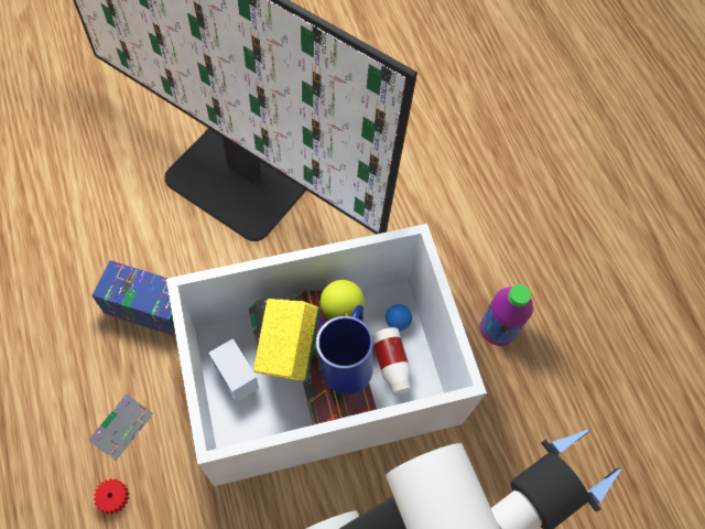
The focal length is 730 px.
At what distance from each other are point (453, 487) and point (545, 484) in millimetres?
220

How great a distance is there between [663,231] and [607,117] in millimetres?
251

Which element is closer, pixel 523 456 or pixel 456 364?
pixel 456 364

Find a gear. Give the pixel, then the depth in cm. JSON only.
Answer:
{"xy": [106, 494], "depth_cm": 101.6}

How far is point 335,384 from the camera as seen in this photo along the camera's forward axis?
0.99 meters

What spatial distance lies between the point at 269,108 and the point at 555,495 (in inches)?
24.36

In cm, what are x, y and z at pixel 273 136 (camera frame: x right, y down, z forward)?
(-11.6, -18.9, 106.3)

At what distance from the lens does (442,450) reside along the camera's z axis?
689 mm

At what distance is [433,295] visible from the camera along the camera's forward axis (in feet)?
3.48

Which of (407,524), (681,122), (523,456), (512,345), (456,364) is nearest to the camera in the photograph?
(407,524)

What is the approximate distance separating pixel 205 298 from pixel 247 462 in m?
0.25

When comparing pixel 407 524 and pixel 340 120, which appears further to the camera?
pixel 340 120

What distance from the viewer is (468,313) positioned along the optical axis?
1.19 meters

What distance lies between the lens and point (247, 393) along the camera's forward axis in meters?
1.10

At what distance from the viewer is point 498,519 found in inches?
33.13

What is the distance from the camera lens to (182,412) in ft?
3.58

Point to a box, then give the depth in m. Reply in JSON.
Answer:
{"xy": [136, 297], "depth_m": 1.091}

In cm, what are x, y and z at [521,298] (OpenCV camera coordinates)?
(24.3, 4.8, 105.1)

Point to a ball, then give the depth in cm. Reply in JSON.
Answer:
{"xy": [399, 316], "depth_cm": 113.0}

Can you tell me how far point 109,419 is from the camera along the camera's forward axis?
1080 mm

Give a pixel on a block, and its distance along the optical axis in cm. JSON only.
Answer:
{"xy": [234, 370], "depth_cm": 105.9}
